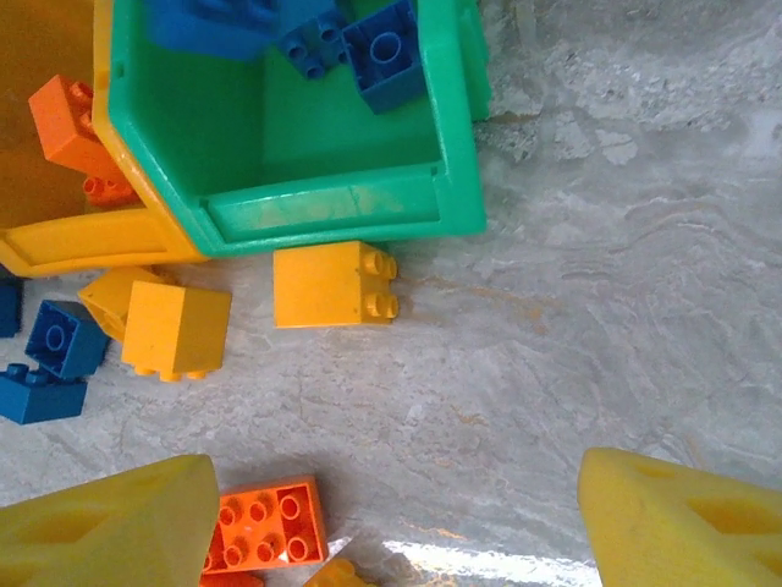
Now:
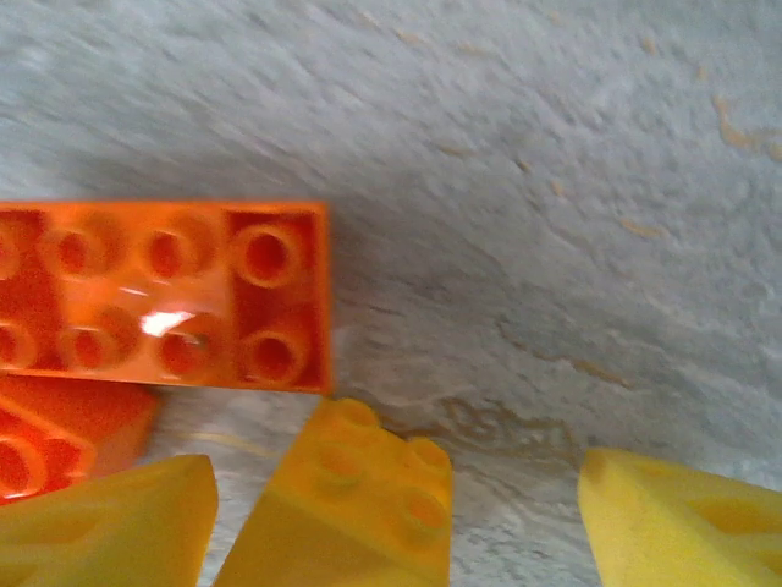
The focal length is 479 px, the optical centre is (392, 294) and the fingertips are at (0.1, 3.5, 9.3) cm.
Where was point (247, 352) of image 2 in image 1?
[288, 548]
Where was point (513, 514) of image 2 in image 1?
out of view
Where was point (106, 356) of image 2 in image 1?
[239, 559]
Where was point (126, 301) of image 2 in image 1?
[246, 533]
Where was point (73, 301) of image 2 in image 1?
[226, 536]
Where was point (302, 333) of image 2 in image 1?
[308, 536]
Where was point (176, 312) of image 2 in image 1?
[262, 535]
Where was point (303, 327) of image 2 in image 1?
[308, 533]
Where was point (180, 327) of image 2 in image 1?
[263, 540]
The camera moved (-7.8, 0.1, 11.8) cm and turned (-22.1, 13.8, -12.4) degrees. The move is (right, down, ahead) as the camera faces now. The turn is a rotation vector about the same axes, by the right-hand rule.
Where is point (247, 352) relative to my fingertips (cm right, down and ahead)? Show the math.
In image 1: (288, 548)
Lens distortion: small
Without the rotation = (288, 548) rotated by (22.1, -13.8, 12.4) degrees = (144, 317)
Disparity in x = 144 - 247 = -103 px
Pixels from centre = 144 - 392 = -248 px
Depth = (focal length · move right - pixels from centre · move ahead) / disparity = (479 · (-7.8) - (-248) · 11.8) / (-103) = (-3736.2 - (-2926.4)) / (-103) = -809.8 / (-103) = 7.9 cm
Right of the camera = (x - centre x) · depth / focal length = (247 - 392) · 7.9 / 479 = -2.4 cm
Down from the camera = (y - centre y) · depth / focal length = (352 - 294) · 7.9 / 479 = 1.0 cm
From the fingertips = (right, down, depth) - fingertips = (-2.4, 1.0, 7.9) - (0.1, 3.5, 9.3) = (-2.5, -2.5, -1.4) cm
Between the fingers? no
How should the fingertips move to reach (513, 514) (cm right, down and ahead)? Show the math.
In image 1: out of view, so can't triangulate
Depth ≈ 10.1 cm
Right of the camera = (x - centre x) · depth / focal length = (513 - 392) · 10.1 / 479 = 2.6 cm
Down from the camera = (y - centre y) · depth / focal length = (514 - 294) · 10.1 / 479 = 4.6 cm
From the fingertips = (right, down, depth) - fingertips = (2.6, 4.6, 10.1) - (0.1, 3.5, 9.3) = (2.5, 1.1, 0.8) cm
Between the fingers? maybe
